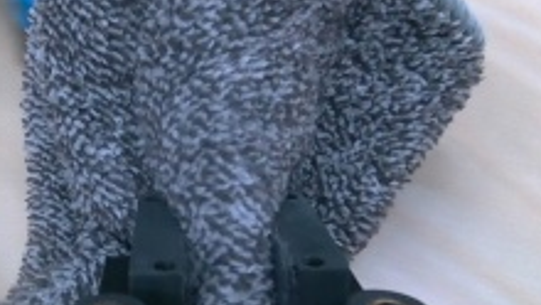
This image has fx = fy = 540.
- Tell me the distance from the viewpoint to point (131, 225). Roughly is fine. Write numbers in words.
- four inches
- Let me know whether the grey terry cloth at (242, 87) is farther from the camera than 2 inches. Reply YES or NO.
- YES
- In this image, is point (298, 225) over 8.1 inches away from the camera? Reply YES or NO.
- NO
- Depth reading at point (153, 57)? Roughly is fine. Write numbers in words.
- four inches
